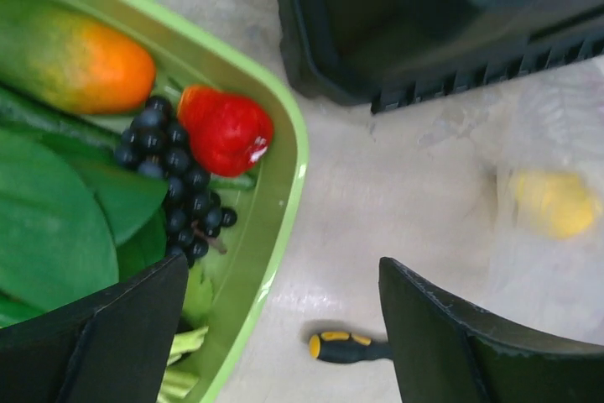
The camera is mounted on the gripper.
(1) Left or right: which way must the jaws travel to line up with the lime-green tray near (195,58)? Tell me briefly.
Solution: Left, that's it.
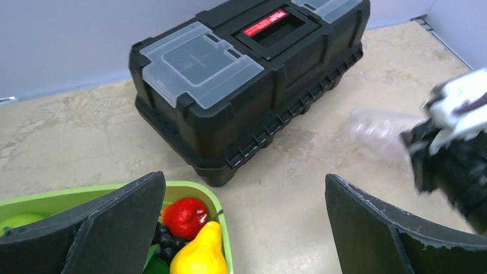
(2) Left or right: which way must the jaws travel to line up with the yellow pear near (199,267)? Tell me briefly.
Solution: Left, that's it.
